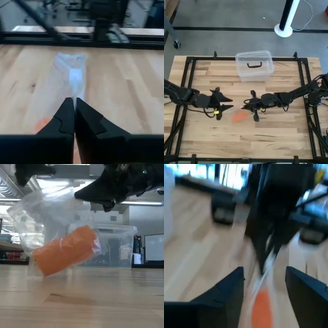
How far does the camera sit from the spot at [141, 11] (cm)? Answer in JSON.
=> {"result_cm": 326.5}
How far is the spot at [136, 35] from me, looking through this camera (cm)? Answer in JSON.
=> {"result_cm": 54.6}
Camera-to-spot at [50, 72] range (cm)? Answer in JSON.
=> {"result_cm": 38.4}
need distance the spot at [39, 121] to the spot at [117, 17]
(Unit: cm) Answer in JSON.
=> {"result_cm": 36.6}
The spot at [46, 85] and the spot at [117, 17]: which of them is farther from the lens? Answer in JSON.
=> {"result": "spot at [117, 17]"}
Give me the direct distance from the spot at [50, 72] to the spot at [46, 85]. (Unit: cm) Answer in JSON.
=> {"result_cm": 5.2}
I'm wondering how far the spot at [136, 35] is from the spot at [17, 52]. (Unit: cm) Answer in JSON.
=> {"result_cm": 41.1}
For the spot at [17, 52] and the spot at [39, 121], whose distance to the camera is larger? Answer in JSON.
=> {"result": "spot at [17, 52]"}
